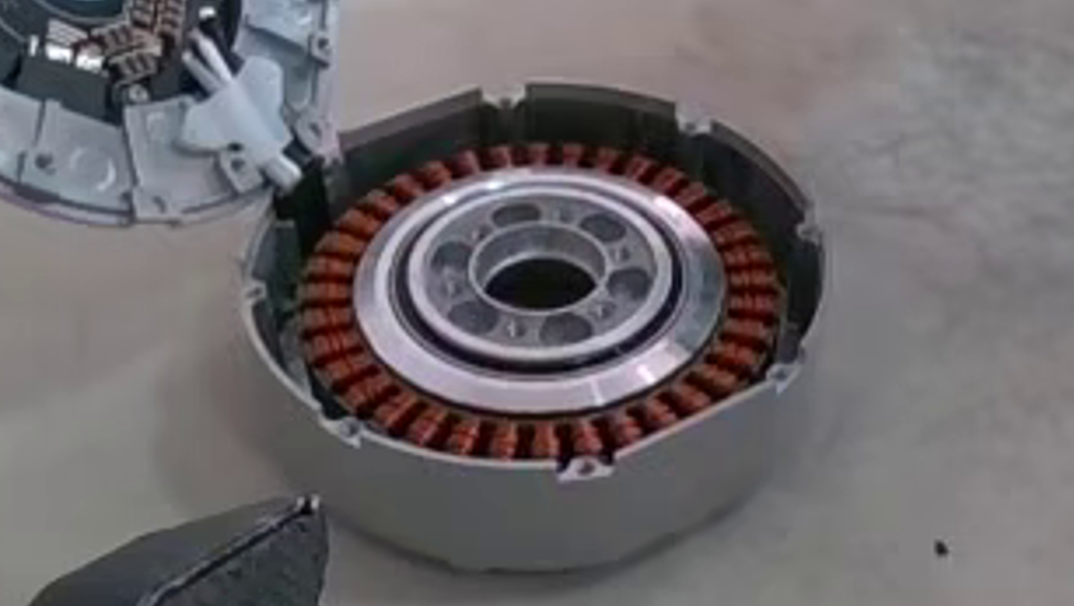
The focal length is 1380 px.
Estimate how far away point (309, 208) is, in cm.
23.1
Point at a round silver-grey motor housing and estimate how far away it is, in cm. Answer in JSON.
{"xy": [530, 317], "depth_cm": 21.5}
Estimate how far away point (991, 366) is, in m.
0.246
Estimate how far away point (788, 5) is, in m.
0.323
